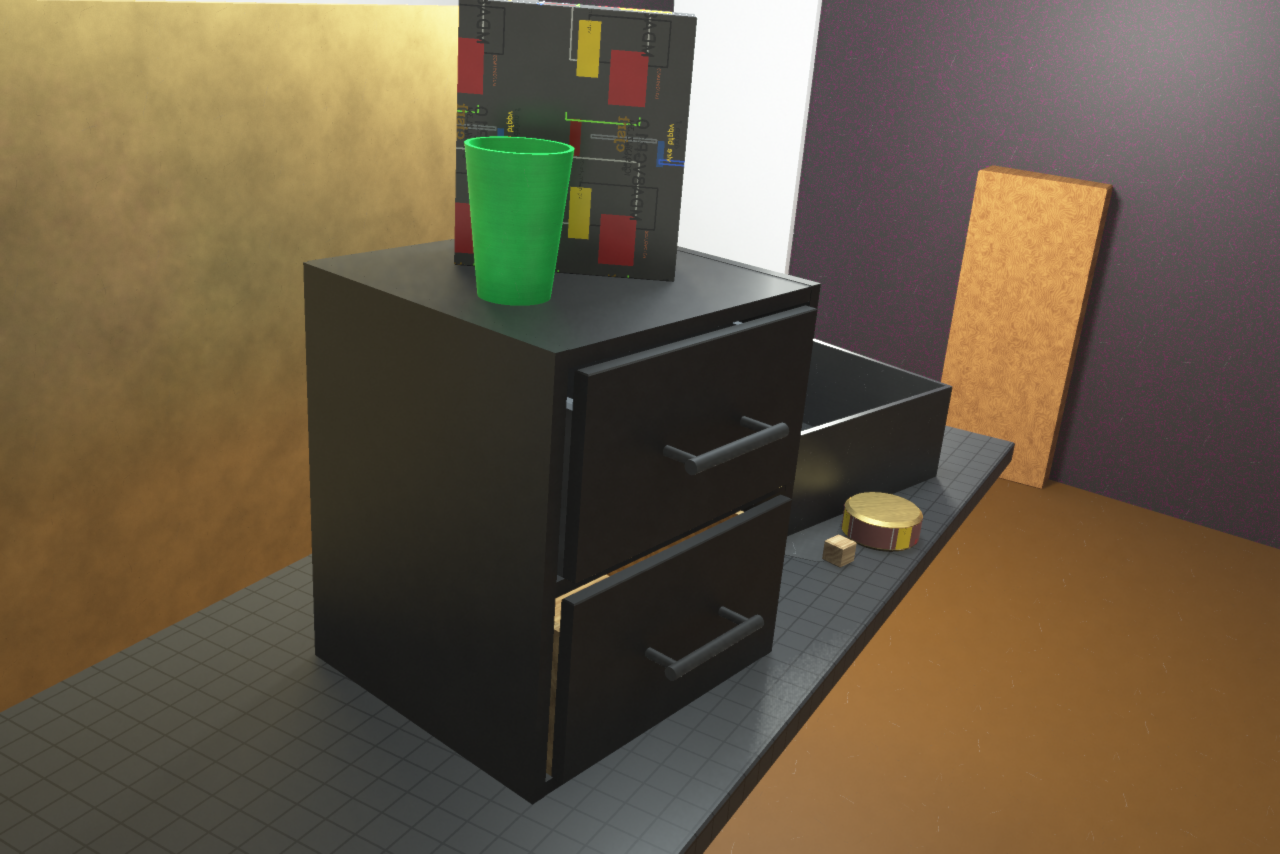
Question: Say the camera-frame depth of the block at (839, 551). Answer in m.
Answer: approximately 1.22m

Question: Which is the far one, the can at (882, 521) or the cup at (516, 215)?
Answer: the can

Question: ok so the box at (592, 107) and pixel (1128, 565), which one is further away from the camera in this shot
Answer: pixel (1128, 565)

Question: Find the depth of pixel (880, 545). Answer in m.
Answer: approximately 1.27m

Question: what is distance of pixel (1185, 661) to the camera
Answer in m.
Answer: approximately 2.65m

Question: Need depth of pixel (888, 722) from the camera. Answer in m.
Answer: approximately 2.34m

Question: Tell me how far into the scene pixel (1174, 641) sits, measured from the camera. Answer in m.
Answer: approximately 2.73m

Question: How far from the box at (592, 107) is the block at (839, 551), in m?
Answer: approximately 0.56m

